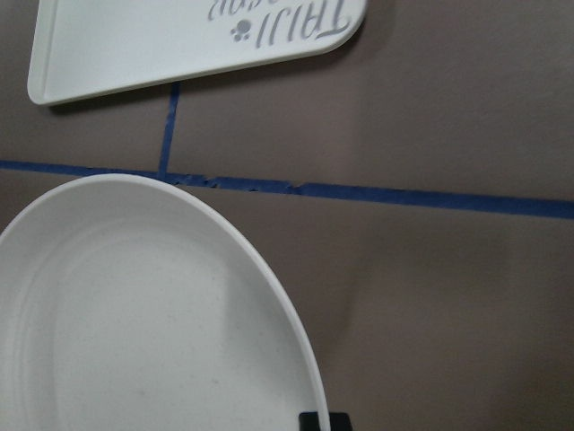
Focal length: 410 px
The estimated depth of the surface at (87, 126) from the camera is 16 inches.
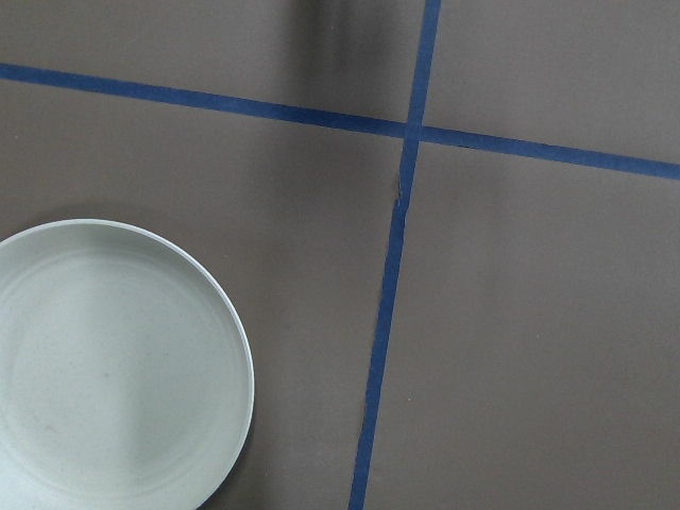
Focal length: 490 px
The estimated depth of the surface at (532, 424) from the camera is 13 inches.
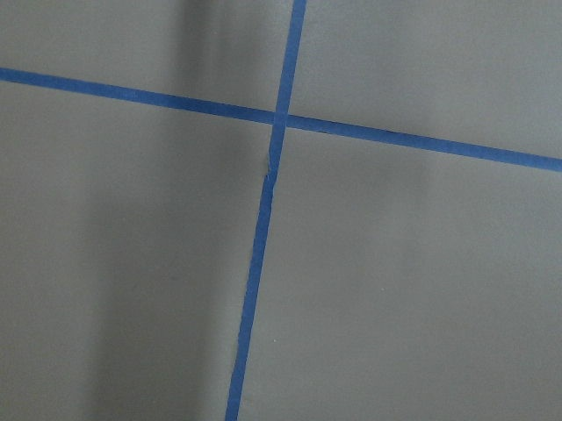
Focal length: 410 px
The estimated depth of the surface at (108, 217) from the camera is 13 inches.
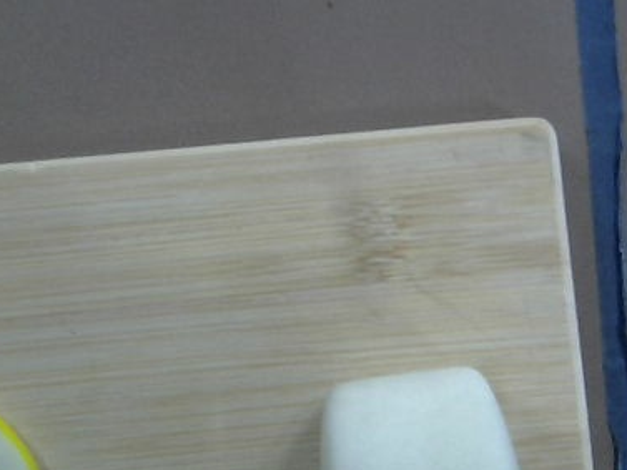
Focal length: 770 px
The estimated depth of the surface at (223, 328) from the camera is 7 inches.
